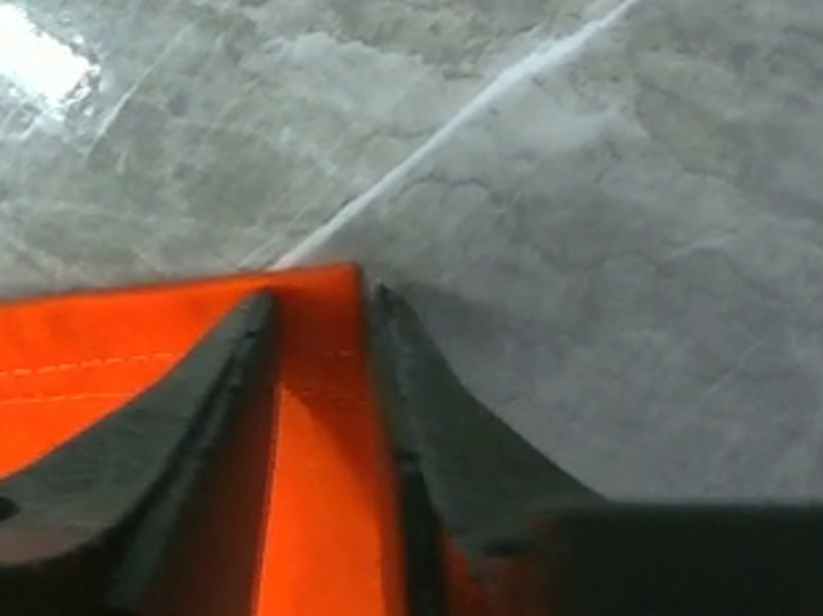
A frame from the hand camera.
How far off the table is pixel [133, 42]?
0 mm
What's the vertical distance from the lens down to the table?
135 mm
